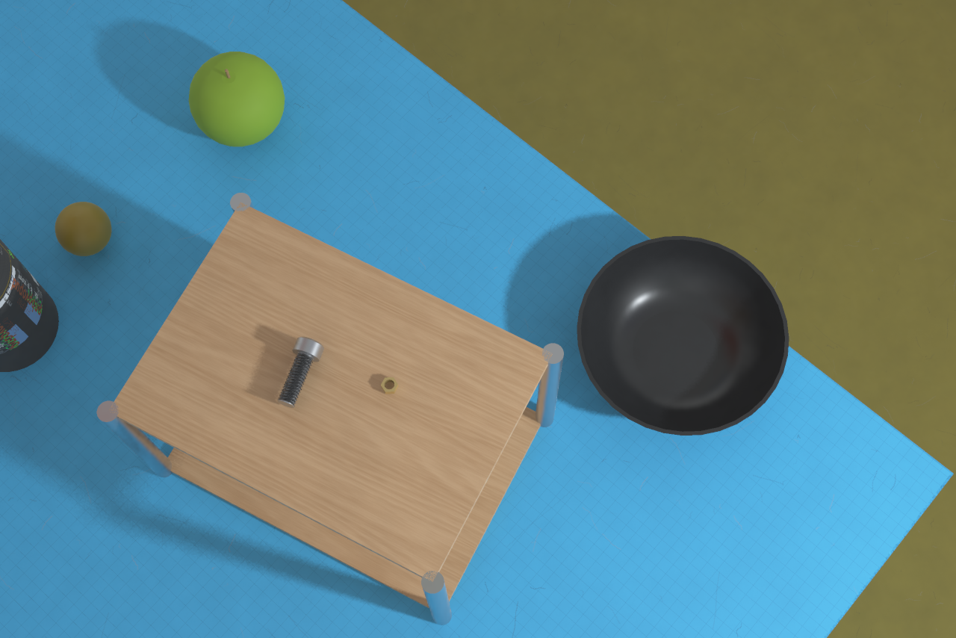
**Question:** Compared with the surface at column 197, row 256, is the bolt at column 299, row 369 closer to the camera? Return JSON.
**Answer:** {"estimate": true}

**Question:** I want to know how far the nut at column 388, row 380 is from the camera. Measure in centimeters. Return JSON.
**Answer:** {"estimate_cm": 85.4}

**Question:** Report the depth value at the bowl at column 683, row 335. Measure in centimeters. Return JSON.
**Answer:** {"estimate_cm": 102.6}

**Question:** Report the depth value at the surface at column 736, row 406. Measure in centimeters. Return JSON.
**Answer:** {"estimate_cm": 98.4}

